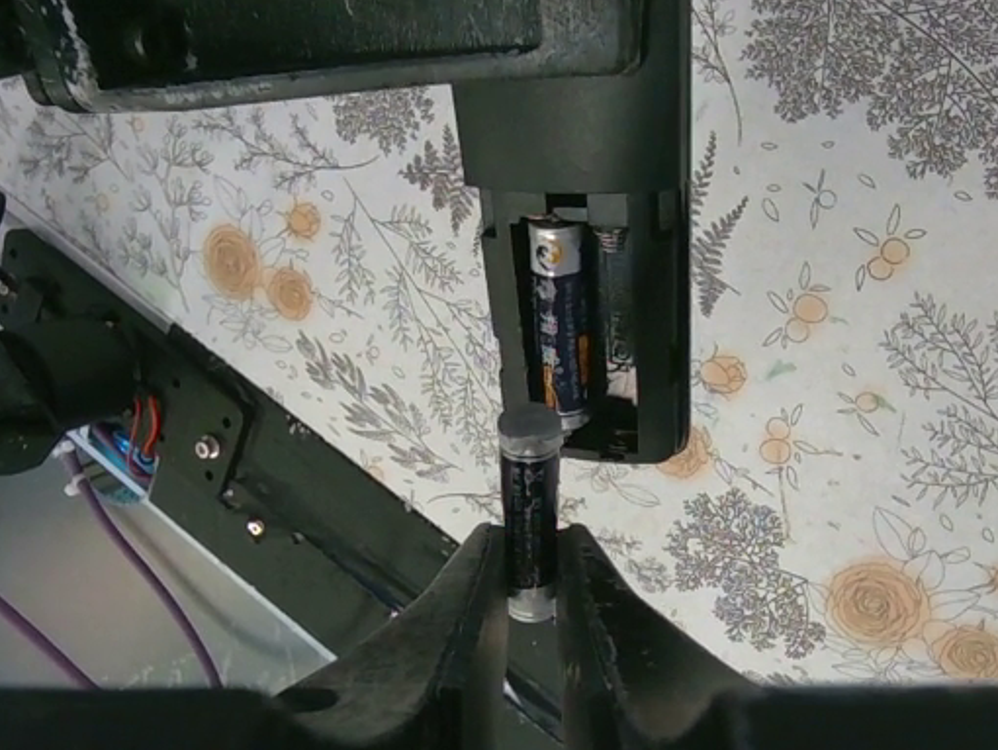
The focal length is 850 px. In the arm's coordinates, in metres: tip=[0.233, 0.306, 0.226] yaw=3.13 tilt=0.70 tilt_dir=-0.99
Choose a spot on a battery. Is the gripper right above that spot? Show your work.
Battery: at (554, 235)
Going straight down, the gripper lands at: (773, 327)
Gap right in the picture ≈ -0.002 m
Gap up in the picture ≈ 0.051 m
Picture right, in the arm's axes = (cos(yaw), sin(yaw)) = (cos(3.13), sin(3.13)) = (-1.000, 0.012)
Picture up, in the arm's axes = (-sin(yaw), cos(yaw)) = (-0.012, -1.000)
Move = gap right × picture right + gap up × picture up = -0.002 × (-1.000, 0.012) + 0.051 × (-0.012, -1.000) = (0.001, -0.051) m
New position = tip + move = (0.233, 0.306) + (0.001, -0.051) = (0.234, 0.255) m
Length of the move = √(0.001² + (-0.051)²) = 0.051 m
Lined up (within 0.02 m)? 0.051 ≥ 0.02, so no
